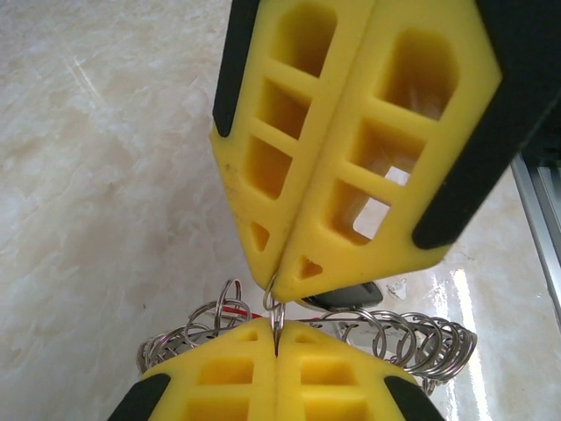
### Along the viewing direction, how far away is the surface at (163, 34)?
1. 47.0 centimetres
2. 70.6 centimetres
1. 47.0 centimetres

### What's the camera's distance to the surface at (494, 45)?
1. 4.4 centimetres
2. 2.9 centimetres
1. 4.4 centimetres

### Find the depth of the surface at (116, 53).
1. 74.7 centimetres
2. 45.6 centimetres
2. 45.6 centimetres

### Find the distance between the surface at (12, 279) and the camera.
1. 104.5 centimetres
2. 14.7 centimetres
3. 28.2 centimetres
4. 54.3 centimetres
3. 28.2 centimetres

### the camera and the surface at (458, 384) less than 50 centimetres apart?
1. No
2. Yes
2. Yes

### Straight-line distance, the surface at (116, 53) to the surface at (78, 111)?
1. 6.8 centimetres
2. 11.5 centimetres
2. 11.5 centimetres

